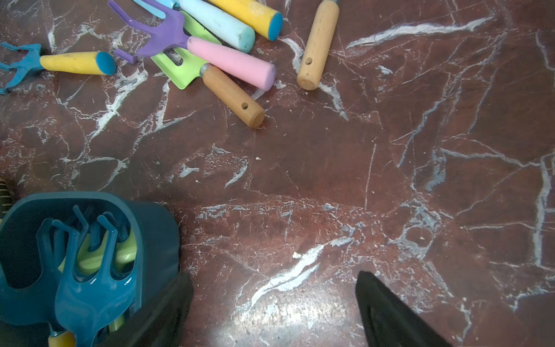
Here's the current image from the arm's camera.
Operator: Report the horizontal and vertical correction that brings the gripper in line with the pink handle seen at <240, 64>. (in cm)
Robot: 3.6 left / 8.9 up
Operator: Report the distance the pink handle seen at <240, 64> lies ahead of the fingertips along the gripper's heading. (in cm) Digits only.
Robot: 16.4
Operator: Which way is the wooden handle seen at <318, 44> from the fingertips, left or right, and how far? (in cm)
Robot: 4.3 right
Operator: tcp to the wooden handle seen at <318, 44> along the approach axis, how far
(in cm) Digits only.
Robot: 15.9
